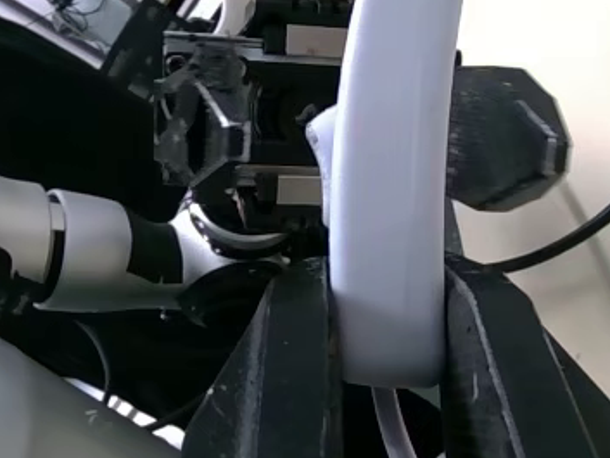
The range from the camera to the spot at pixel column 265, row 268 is 362 mm.
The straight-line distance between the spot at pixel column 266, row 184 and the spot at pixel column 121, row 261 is 179 mm.
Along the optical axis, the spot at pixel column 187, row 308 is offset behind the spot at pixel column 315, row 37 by 164 mm.
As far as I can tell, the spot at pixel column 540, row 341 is 70 mm from the camera.
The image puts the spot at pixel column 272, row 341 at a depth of 70 mm.
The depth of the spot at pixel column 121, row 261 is 361 mm.
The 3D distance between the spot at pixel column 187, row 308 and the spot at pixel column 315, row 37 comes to 201 mm.
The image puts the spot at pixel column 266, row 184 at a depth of 206 mm.
